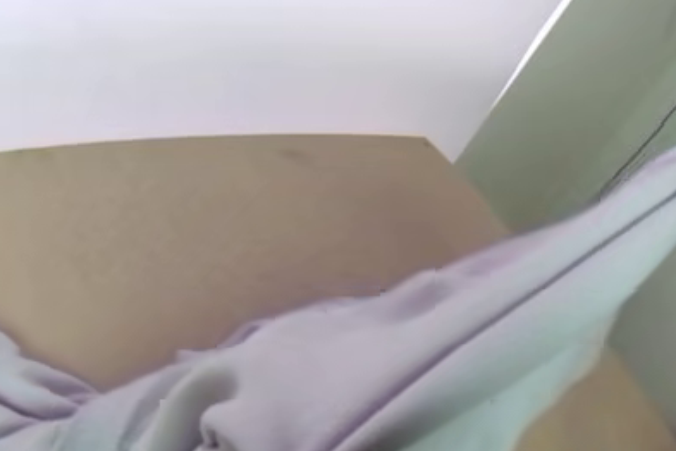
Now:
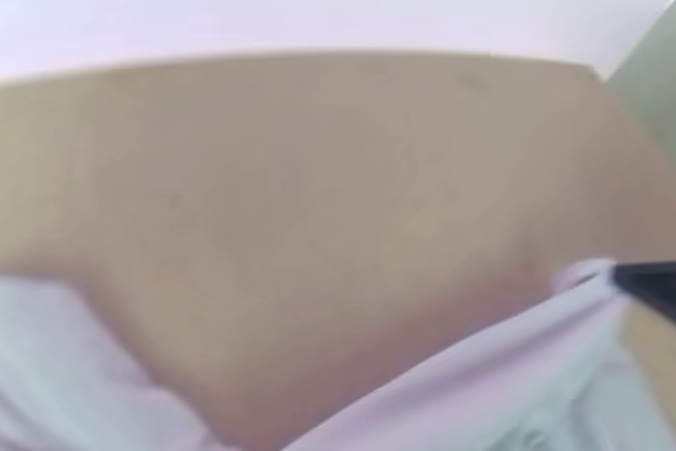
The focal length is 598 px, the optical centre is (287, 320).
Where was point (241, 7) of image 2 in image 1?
[109, 114]
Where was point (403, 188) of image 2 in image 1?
[216, 235]
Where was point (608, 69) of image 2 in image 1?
[454, 143]
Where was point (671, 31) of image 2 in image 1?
[519, 104]
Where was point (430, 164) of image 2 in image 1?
[243, 219]
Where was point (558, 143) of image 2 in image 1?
[368, 202]
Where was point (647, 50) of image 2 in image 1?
[496, 123]
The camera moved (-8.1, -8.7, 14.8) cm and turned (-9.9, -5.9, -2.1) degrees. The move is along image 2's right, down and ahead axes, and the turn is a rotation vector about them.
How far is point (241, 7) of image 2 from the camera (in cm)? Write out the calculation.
In image 1: (109, 114)
Lens distortion: too large to triangulate
Estimated depth: about 37.5 cm
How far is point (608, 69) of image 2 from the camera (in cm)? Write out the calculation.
In image 1: (454, 143)
Lens distortion: too large to triangulate
Estimated depth: about 79.1 cm
